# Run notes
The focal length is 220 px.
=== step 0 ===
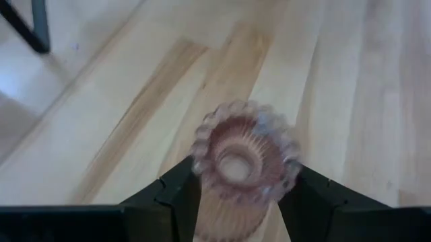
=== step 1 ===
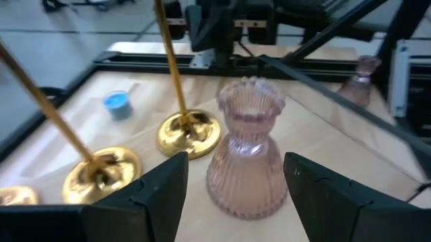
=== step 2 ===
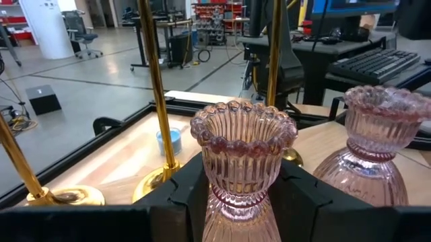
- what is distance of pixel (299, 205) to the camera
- 6.8 cm
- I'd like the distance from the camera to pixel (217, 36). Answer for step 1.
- 32.0 cm
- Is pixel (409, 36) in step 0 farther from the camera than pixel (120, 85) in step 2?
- no
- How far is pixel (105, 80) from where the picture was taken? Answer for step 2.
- 364.8 cm
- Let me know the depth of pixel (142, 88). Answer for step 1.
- 54.2 cm
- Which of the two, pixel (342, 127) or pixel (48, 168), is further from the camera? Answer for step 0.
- pixel (342, 127)
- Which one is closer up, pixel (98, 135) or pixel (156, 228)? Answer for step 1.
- pixel (156, 228)
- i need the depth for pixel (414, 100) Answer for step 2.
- 10.5 cm
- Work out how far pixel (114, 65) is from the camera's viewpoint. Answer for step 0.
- 19.0 cm
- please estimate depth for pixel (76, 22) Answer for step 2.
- 479.6 cm
